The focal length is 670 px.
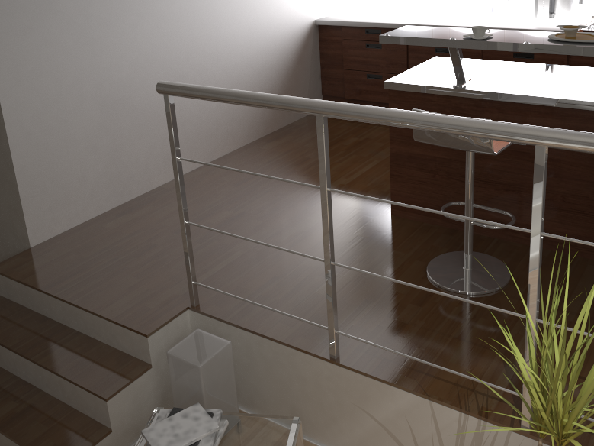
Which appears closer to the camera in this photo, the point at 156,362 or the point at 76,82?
the point at 156,362

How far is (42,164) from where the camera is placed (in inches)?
146

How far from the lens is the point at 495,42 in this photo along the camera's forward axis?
2.92m

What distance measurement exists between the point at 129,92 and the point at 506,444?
2904mm

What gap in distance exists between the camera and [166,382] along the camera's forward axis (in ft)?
10.2

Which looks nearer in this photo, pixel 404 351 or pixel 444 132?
pixel 444 132

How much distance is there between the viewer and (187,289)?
3.26m

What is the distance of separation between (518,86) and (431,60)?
2.53 ft

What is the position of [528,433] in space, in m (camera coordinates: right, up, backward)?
(0.76, -0.68, -2.30)

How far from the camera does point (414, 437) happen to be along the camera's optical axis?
2.61 m

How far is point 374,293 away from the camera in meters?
3.12

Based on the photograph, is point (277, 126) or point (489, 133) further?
point (277, 126)

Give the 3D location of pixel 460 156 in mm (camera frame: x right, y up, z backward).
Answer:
(849, 343, -3449)

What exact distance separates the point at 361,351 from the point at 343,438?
0.38 meters

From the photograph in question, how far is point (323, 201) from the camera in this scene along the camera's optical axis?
7.99 ft

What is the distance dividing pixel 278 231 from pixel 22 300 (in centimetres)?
137

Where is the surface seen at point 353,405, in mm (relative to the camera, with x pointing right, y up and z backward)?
(223, -709, -2741)

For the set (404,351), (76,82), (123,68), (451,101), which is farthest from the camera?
(123,68)

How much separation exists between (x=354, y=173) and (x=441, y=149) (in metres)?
1.04

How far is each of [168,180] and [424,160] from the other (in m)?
1.83

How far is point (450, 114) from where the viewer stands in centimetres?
338

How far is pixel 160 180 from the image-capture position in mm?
4481

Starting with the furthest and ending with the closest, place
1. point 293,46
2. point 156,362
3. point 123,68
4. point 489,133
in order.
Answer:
point 293,46, point 123,68, point 156,362, point 489,133
